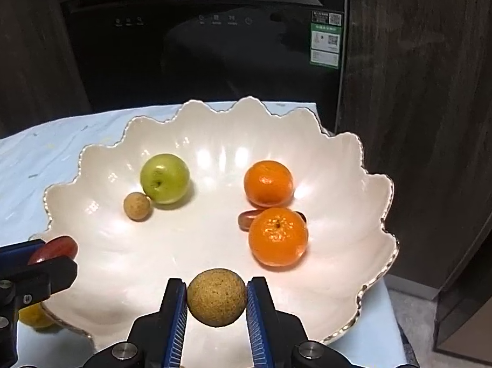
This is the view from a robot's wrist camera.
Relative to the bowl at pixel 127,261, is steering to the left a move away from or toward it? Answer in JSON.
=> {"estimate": "toward"}
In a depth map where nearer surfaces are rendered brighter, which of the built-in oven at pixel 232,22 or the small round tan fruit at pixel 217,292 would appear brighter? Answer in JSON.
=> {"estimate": "the small round tan fruit"}
